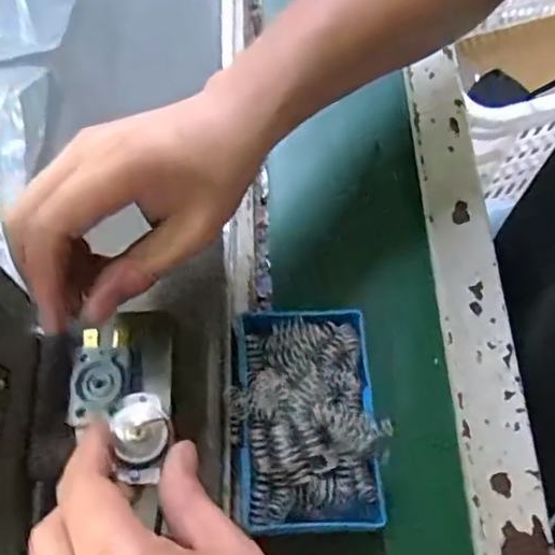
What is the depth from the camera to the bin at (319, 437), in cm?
33.0
